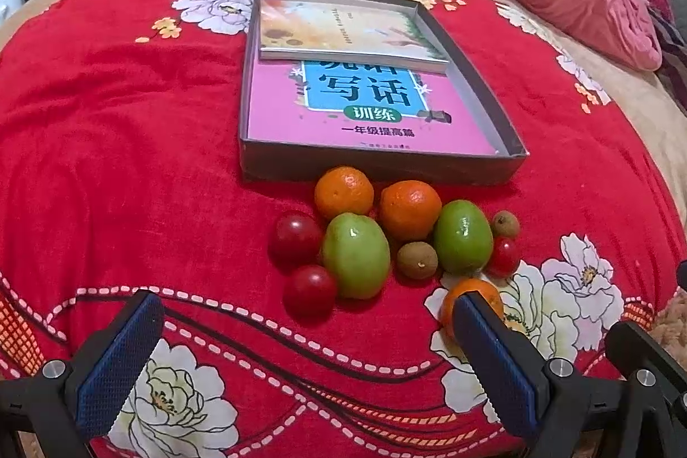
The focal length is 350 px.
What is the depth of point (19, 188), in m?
0.190
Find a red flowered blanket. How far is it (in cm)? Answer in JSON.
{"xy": [86, 175], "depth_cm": 21.4}
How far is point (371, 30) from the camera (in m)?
0.373
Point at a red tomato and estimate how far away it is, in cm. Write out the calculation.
Location: (311, 290)
Opposite edges: (285, 286), (334, 301)
Apparent size = √((334 − 285)² + (301 − 286)²) = 51 px
Actual size ≈ 2.8 cm
Depth = focal length × actual size ÷ apparent size = 350 × 2.8 ÷ 51 = 19.2 cm
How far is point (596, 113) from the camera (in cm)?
35.4
